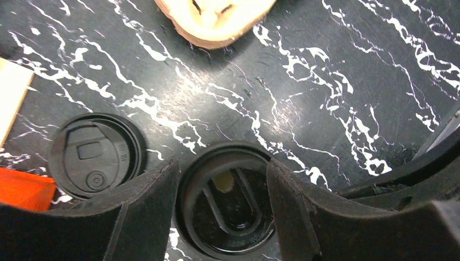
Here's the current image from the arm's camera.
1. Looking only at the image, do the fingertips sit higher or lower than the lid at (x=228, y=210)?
higher
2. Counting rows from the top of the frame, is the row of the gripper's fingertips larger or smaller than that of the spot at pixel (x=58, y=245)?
smaller
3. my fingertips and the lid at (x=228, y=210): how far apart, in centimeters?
3.6cm
